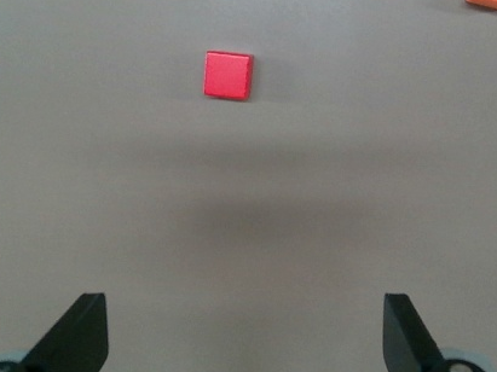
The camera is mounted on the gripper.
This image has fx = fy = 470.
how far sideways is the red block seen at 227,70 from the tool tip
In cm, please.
4.3cm to the left
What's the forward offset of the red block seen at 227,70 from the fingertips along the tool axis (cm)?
36.5cm
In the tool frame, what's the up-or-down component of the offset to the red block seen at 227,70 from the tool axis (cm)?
9.3cm up
